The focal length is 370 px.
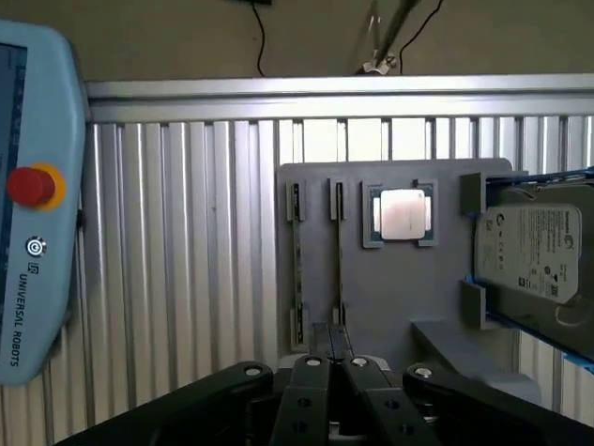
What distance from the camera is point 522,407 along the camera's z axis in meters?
0.084

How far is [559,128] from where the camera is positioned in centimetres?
33.7

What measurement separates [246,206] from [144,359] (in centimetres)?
17.2

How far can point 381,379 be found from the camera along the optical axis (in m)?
0.098

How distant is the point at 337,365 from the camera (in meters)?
0.116

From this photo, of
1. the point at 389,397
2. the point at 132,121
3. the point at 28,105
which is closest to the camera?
the point at 389,397

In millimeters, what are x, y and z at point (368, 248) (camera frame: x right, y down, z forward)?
(63, 23, 327)

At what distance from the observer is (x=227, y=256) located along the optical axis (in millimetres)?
338

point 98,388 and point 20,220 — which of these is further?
point 98,388

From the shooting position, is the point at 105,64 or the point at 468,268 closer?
the point at 468,268

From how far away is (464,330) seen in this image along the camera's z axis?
0.330 m

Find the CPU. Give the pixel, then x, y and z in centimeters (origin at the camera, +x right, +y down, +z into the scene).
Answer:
(401, 214), at (8.8, -0.7, 31.2)

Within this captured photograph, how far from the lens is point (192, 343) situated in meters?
0.340

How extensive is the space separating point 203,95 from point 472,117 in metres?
0.244

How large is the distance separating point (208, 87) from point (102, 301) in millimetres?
219

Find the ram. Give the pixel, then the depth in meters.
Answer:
(340, 252), 0.322 meters

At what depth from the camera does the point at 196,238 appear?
338mm

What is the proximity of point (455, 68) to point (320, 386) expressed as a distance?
49.79 inches

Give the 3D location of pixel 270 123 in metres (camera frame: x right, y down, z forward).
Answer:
(-0.024, -0.089, 0.334)
